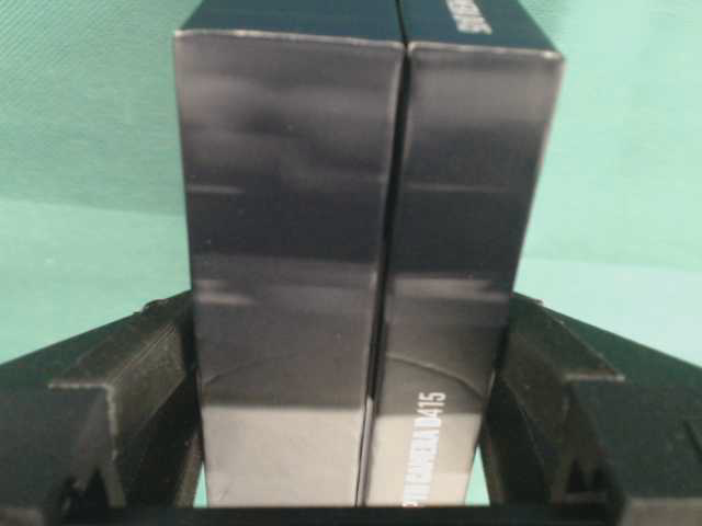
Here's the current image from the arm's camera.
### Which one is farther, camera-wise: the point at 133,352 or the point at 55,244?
The point at 55,244 is the more distant one.

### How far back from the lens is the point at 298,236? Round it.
Estimated at 4 inches.

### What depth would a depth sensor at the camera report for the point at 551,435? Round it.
Roughly 4 inches.

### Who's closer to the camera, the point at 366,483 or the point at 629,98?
The closer one is the point at 366,483.

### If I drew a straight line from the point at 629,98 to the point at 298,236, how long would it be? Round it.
Straight line: 6 inches.

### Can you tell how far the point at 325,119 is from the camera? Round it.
The camera is 4 inches from the point at 325,119.

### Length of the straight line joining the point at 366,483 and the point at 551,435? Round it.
About 2 inches.

